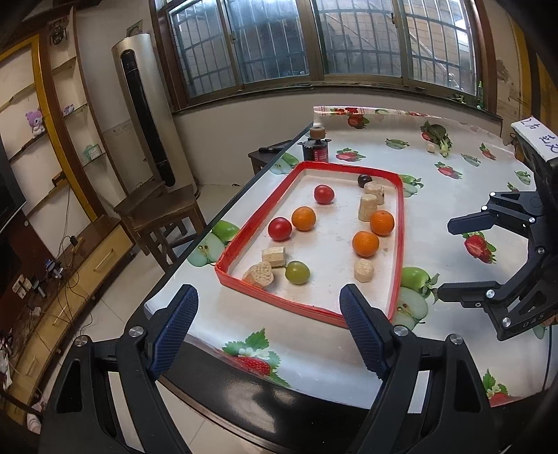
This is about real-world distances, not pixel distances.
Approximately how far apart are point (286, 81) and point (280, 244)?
154.5 centimetres

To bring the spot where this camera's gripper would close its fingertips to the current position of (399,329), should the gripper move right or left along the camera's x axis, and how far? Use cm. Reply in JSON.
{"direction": "right", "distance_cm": 5.3}

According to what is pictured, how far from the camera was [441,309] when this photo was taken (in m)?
0.171

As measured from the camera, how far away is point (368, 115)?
0.593m

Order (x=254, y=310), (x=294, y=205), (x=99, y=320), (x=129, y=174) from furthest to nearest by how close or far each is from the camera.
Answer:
(x=129, y=174) → (x=99, y=320) → (x=294, y=205) → (x=254, y=310)

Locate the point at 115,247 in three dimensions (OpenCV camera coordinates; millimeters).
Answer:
(-1165, 143, 1345)

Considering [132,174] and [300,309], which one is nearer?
[300,309]

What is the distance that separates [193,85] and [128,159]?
3.185 feet

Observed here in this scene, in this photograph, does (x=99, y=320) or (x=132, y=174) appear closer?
(x=99, y=320)

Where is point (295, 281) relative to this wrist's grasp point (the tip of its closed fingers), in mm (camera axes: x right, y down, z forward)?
(31, 23, 102)

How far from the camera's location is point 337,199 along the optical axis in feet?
1.161

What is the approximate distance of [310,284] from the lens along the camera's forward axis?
23.9 cm

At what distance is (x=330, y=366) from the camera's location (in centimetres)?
16.3

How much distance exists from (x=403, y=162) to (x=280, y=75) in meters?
1.459

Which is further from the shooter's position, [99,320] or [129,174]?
[129,174]

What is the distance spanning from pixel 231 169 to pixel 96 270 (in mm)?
1481

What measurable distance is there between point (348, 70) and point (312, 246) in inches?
61.15

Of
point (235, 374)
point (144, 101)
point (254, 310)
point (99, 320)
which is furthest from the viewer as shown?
point (144, 101)

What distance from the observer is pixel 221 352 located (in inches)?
6.99

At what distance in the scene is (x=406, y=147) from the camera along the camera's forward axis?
1.632 feet

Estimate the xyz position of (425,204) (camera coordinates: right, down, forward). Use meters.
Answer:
(0.281, -0.044, 0.306)

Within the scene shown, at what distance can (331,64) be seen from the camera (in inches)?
45.96

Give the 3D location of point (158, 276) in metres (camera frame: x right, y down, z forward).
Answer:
(-0.755, 0.323, 1.322)

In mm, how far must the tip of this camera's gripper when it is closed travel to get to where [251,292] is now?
102

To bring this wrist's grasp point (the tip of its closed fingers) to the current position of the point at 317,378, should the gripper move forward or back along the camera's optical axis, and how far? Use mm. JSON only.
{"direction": "forward", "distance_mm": 23}

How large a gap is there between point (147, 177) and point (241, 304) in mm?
2117

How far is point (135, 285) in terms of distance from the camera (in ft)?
4.205
